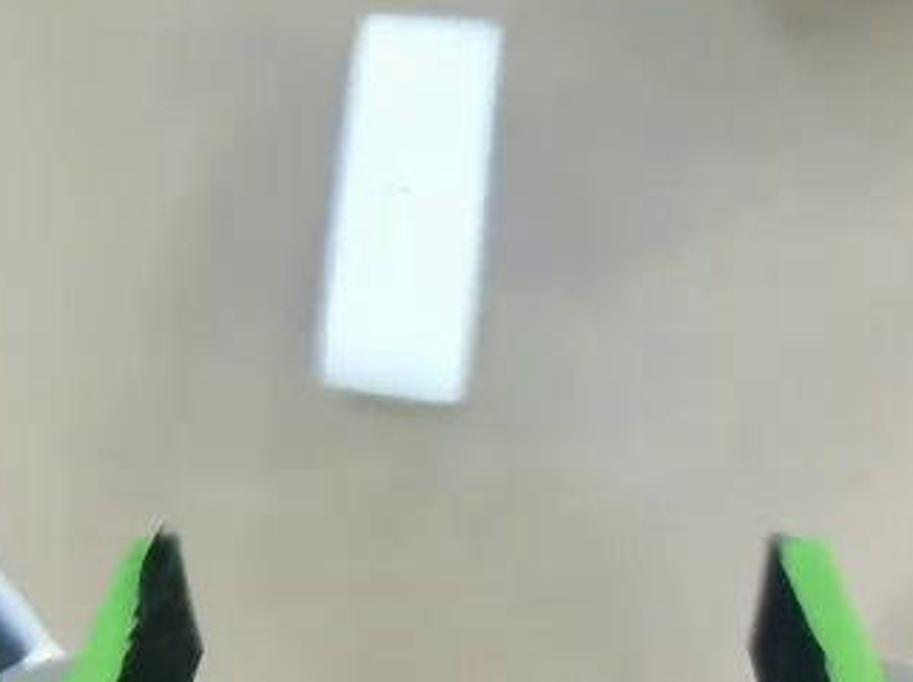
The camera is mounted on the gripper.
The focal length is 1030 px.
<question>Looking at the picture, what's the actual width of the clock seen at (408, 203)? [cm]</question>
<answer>5</answer>
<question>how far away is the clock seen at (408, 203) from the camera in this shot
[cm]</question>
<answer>34</answer>
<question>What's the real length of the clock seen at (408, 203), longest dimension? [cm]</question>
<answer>13</answer>
